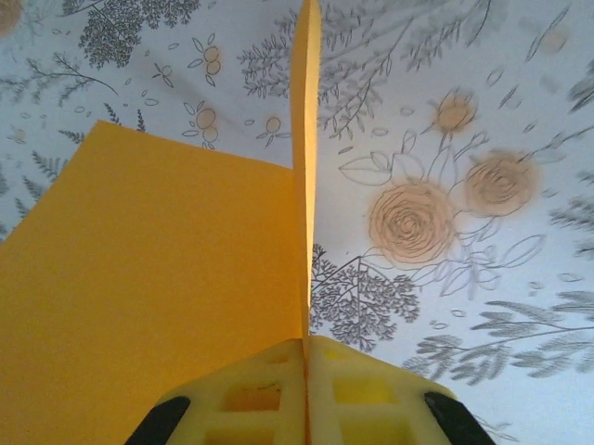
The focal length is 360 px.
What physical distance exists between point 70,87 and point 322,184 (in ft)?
0.630

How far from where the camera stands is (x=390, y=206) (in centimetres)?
17.7

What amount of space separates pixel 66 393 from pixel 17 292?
53 millimetres

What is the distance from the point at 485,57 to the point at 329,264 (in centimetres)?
12.1

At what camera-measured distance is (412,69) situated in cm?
17.3

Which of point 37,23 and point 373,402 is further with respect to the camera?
point 37,23

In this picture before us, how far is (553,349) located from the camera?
0.155 meters

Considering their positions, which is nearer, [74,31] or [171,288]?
[171,288]

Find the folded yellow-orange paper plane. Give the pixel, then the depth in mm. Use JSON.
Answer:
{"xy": [159, 279], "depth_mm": 164}

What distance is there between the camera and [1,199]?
26.8cm

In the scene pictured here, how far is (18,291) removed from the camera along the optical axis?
16.0 centimetres

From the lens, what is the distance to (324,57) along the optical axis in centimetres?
18.6

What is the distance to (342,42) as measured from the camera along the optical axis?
7.22 inches

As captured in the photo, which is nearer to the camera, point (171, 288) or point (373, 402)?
point (373, 402)

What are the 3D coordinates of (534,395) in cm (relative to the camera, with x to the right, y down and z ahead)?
(10.3, 7.6, 15.8)

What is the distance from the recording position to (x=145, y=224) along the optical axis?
175 mm

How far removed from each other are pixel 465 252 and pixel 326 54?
0.120 metres

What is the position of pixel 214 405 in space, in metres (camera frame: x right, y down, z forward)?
(-0.015, 0.032, 0.062)
